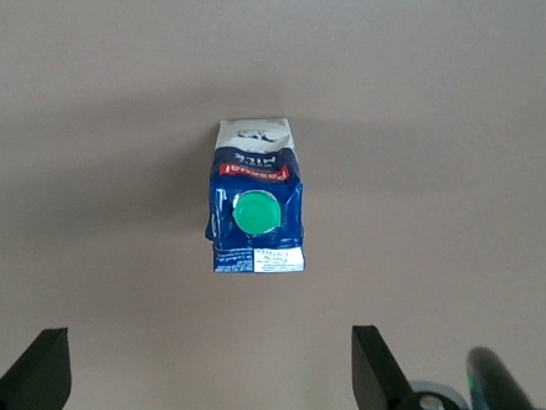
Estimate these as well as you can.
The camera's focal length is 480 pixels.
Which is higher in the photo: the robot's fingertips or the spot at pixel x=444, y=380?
the robot's fingertips
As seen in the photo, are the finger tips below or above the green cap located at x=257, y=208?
below
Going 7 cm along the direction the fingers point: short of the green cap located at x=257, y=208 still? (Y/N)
Y
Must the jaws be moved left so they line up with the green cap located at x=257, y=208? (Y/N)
N
